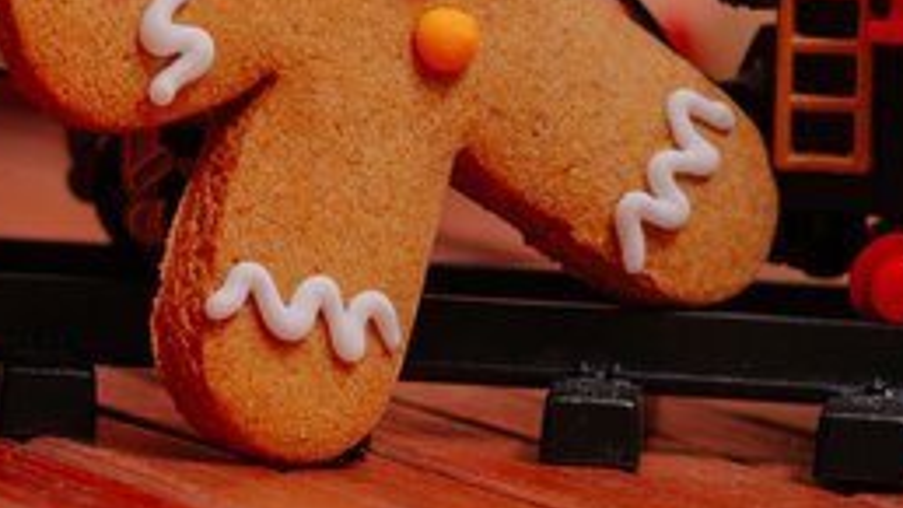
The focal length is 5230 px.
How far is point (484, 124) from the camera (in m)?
0.63
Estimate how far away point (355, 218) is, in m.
0.62
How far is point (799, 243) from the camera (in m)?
0.66
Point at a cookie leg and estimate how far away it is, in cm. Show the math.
Pixel: (299, 271)
Edge pixels: (250, 450), (344, 92)
Apparent size = √((344 − 250)² + (450 − 92)²) = 370 px
True size ≈ 4.3 cm
Depth = focal length × true size / apparent size = 5230 × 4.3 / 370 = 60.8 cm
